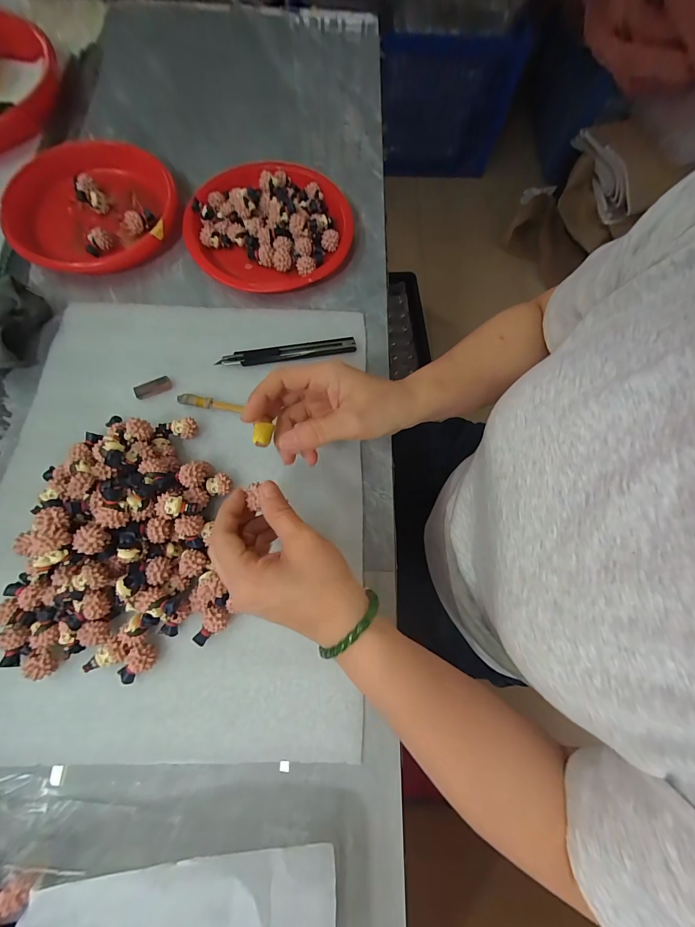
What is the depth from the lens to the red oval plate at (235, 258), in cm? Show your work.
Edge pixels: (182, 227), (354, 227)
True span parallel to the image plane ≈ 19.0 cm
Span in pixels = 354 − 182 = 172 px
Focal length ≈ 350 px
Depth = focal length × true span ÷ span in pixels = 350 × 19.0 ÷ 172 = 38.7 cm
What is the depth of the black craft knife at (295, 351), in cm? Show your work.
Edge pixels: (215, 363), (356, 344)
True span parallel to the image plane ≈ 14.4 cm
Span in pixels = √((356 − 215)² + (363 − 344)²) = 142 px
Depth = focal length × true span ÷ span in pixels = 350 × 14.4 ÷ 142 = 35.5 cm
